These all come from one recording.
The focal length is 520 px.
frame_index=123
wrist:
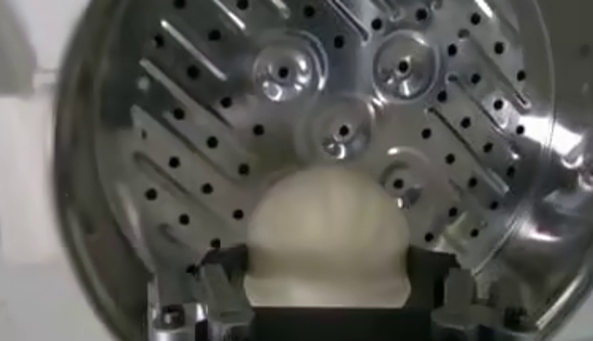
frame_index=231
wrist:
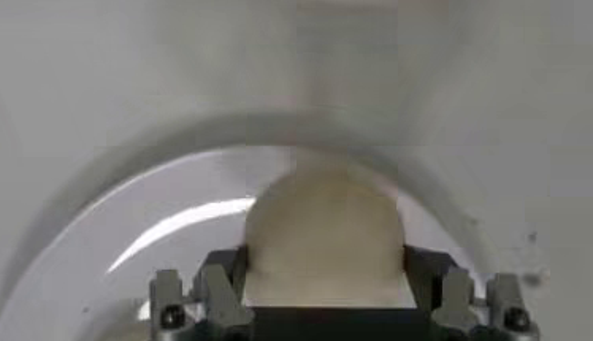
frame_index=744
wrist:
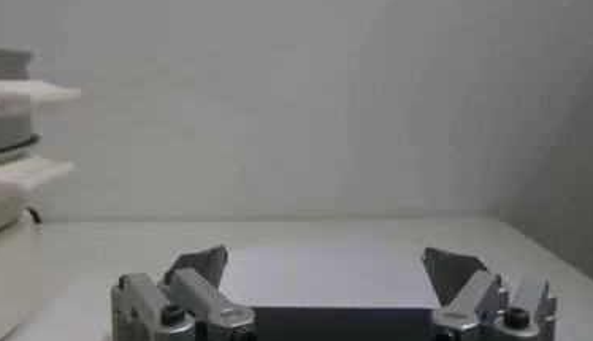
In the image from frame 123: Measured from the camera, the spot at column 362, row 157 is 0.310 m away.
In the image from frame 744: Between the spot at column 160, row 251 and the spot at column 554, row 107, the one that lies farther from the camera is the spot at column 554, row 107.
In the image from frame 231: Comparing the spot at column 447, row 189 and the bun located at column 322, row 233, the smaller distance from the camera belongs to the bun located at column 322, row 233.
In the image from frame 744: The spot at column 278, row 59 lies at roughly 0.688 m from the camera.
